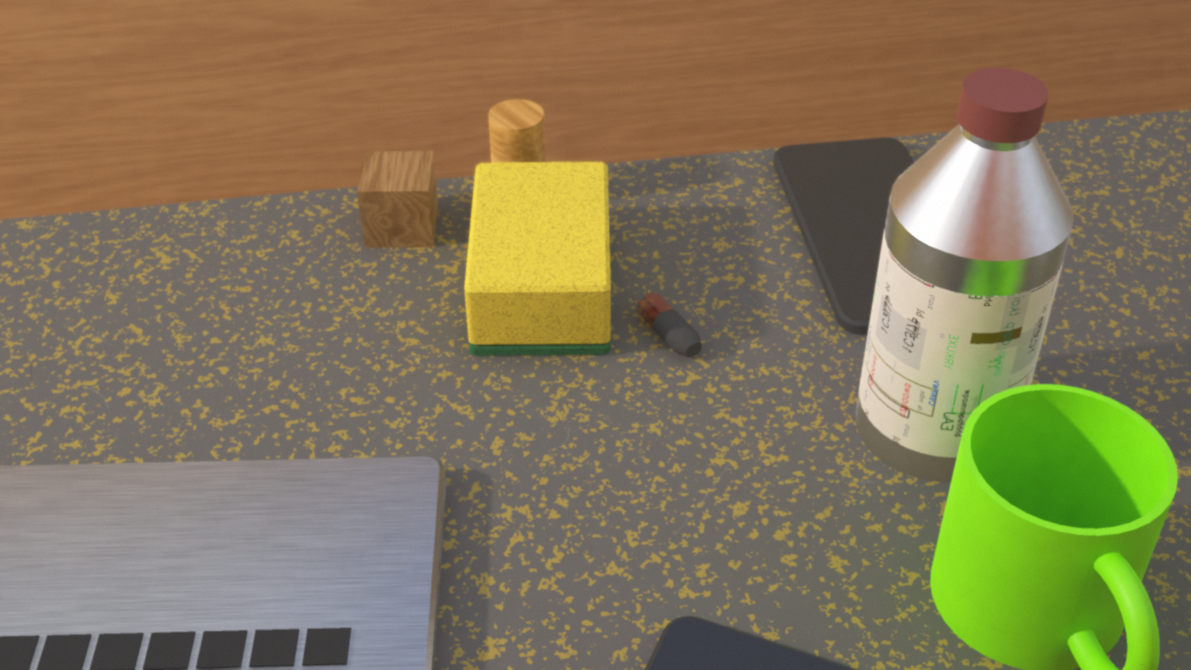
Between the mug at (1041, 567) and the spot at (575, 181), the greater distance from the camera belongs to the spot at (575, 181).
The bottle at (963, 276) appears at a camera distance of 54 centimetres.
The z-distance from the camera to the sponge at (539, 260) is 66 centimetres.
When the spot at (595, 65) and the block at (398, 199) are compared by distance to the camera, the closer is the block at (398, 199).
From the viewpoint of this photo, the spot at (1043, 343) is 67 centimetres away.
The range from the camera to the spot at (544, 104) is 116 centimetres.
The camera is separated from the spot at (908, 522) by 59 centimetres.
